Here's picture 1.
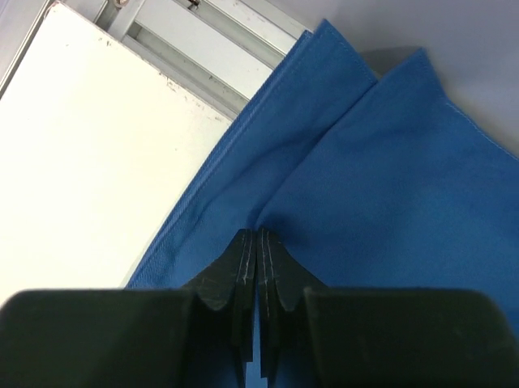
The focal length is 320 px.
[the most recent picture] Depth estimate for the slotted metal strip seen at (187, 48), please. 16.3 centimetres or so.
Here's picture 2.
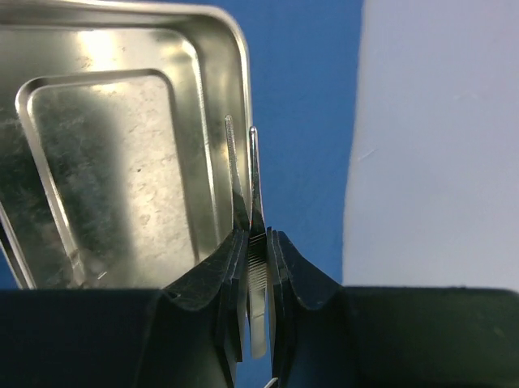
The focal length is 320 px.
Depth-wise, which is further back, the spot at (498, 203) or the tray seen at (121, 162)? the spot at (498, 203)
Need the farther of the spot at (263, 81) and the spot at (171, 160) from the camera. Farther: the spot at (263, 81)
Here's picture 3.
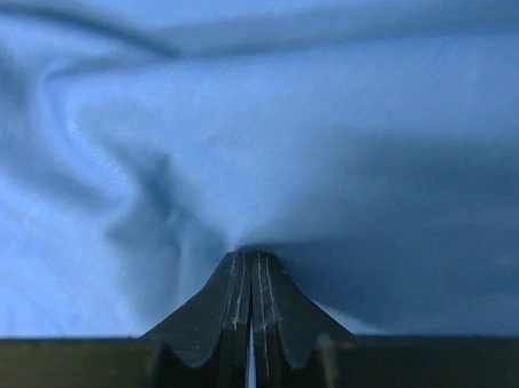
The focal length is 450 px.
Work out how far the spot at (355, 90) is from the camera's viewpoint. The camera is 11.6 centimetres from the spot at (355, 90).
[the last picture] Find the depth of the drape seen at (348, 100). 11.8 centimetres.
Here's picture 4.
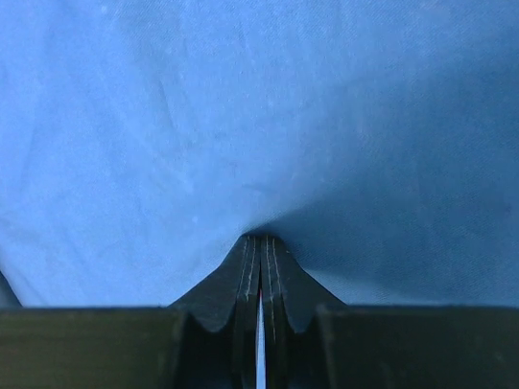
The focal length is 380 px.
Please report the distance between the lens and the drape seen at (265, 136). The depth is 13.2 centimetres.
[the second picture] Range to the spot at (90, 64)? Looks like 18.0 centimetres.
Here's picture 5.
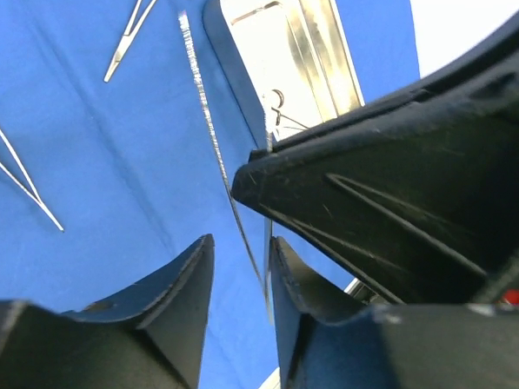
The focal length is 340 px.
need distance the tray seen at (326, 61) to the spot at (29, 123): Around 33.6 centimetres.
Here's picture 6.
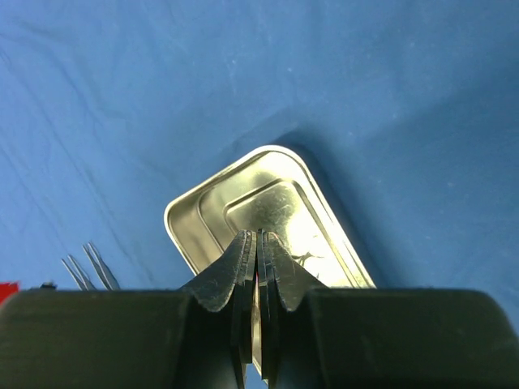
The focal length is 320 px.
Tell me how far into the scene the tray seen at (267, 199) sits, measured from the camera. The camera is 30.2 centimetres from the tray seen at (267, 199).
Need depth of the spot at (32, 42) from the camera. Roughly 35.8 centimetres from the viewpoint.
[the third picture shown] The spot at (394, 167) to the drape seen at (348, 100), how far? approx 2.2 centimetres
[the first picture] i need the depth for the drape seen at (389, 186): The camera is 14.9 centimetres from the drape seen at (389, 186).
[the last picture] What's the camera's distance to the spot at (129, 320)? The spot at (129, 320) sits about 3.1 centimetres away.
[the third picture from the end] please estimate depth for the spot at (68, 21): The spot at (68, 21) sits about 14.6 centimetres away.
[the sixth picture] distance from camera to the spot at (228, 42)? I'd estimate 26.7 centimetres.
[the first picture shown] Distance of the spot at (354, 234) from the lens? It's about 15.2 centimetres away.
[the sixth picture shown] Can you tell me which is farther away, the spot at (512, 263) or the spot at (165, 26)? The spot at (165, 26).
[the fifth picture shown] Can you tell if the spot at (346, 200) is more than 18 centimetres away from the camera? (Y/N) N
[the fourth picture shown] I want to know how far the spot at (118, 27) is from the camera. Depth: 13.8 centimetres.
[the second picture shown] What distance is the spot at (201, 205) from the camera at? The spot at (201, 205) sits about 26.9 centimetres away.
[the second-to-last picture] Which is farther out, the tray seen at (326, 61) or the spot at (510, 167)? The tray seen at (326, 61) is deeper.
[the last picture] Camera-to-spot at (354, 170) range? 25.9 centimetres, roughly.
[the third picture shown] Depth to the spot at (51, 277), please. 19.6 centimetres from the camera.
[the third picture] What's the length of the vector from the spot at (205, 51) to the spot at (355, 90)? Just about 4.4 centimetres.
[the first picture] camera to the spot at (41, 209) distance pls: About 16.8 centimetres.
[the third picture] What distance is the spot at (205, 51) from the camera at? It's 12.8 centimetres away.
